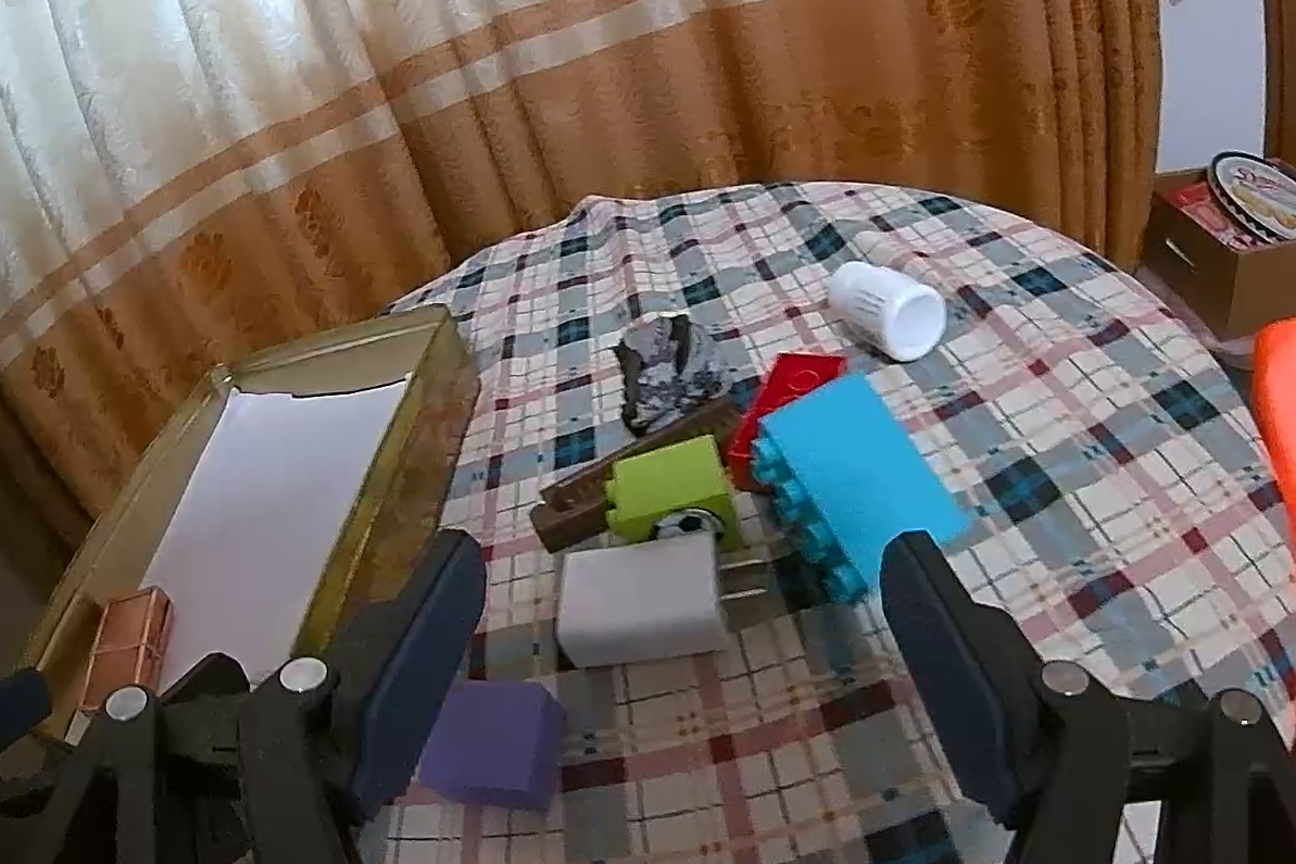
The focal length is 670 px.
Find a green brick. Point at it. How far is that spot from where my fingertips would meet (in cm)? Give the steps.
Where the fingertips would meet: pixel (685, 547), depth ≈ 12.9 cm
Green brick: pixel (669, 479), depth ≈ 23.0 cm
Ahead = object depth - fingertip depth = 23.0 - 12.9 = 10.1 cm
Right of the fingertips ≈ -0.5 cm
Down from the fingertips ≈ 0.4 cm
Straight-line distance = √(ahead² + right² + down²) = √(10.1² + (-0.5)² + 0.4²) = 10.1 cm
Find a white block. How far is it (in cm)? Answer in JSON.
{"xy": [627, 602], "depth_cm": 20.1}
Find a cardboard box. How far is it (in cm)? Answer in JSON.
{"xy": [1236, 293], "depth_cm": 64.8}
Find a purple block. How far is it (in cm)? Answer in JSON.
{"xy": [494, 744], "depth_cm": 17.0}
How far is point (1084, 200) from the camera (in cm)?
72.0
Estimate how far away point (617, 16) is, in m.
0.570
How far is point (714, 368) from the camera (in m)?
0.290
